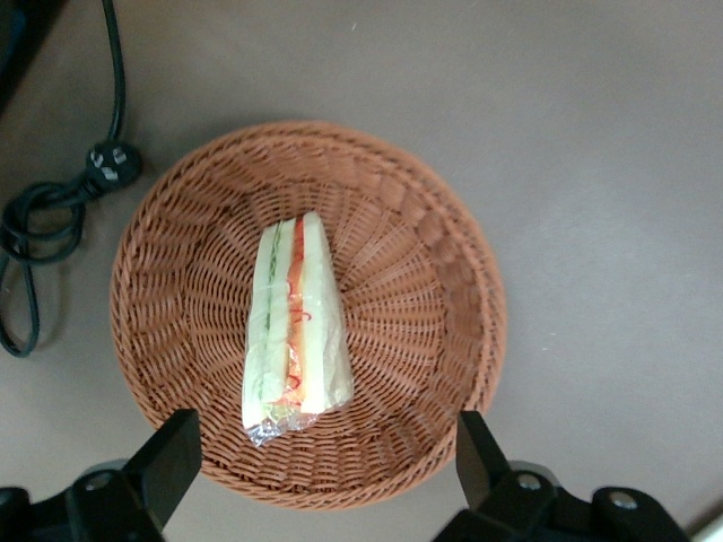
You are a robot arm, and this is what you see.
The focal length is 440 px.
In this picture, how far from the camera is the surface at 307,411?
About 250 mm.
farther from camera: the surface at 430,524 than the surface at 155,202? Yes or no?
Yes
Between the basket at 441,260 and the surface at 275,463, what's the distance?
approx 215 mm
